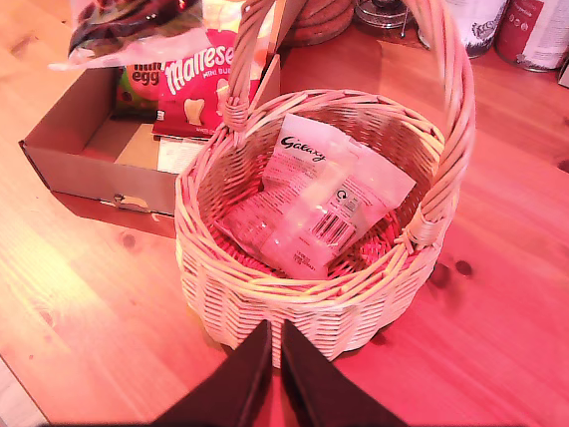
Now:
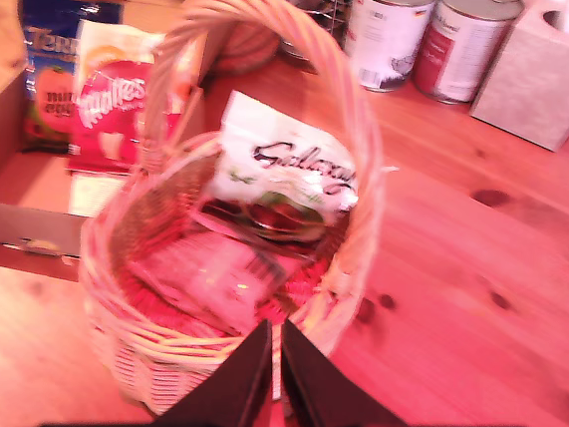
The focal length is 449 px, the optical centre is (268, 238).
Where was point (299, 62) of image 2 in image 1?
[376, 30]
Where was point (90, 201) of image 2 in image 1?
[175, 163]
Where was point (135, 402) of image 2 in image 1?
[217, 345]
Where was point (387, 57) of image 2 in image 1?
[469, 22]
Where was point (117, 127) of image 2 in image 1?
[198, 93]
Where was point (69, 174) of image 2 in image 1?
[155, 139]
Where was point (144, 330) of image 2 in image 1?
[234, 270]
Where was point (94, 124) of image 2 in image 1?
[177, 90]
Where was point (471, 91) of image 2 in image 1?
[559, 57]
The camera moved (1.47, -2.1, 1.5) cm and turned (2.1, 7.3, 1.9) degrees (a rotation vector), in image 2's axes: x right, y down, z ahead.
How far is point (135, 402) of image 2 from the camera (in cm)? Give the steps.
Same point in image 1: (217, 345)
Lens distortion: small
Corrected for the turn = (217, 345) rotated by (-2.1, -7.3, -1.9) degrees = (161, 368)
Parallax in y = 368 - 402 = -34 px
Pixels from centre = 368 - 238 = 130 px
Depth = (focal length * move down - pixels from centre * move ahead) / parallax = (449 * (-2.1) - 130 * 1.5) / (-34) = (-942.9 - 195) / (-34) = -1137.9 / (-34) = 33.5 cm
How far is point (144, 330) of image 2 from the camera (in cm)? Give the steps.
Same point in image 1: (234, 270)
Lens distortion: small
Corrected for the turn = (234, 270) rotated by (-2.1, -7.3, -1.9) degrees = (177, 289)
Parallax in y = 289 - 330 = -41 px
Pixels from centre = 289 - 238 = 51 px
Depth = (focal length * move down - pixels from centre * move ahead) / parallax = (449 * (-2.1) - 51 * 1.5) / (-41) = (-942.9 - 76.5) / (-41) = -1019.4 / (-41) = 24.9 cm
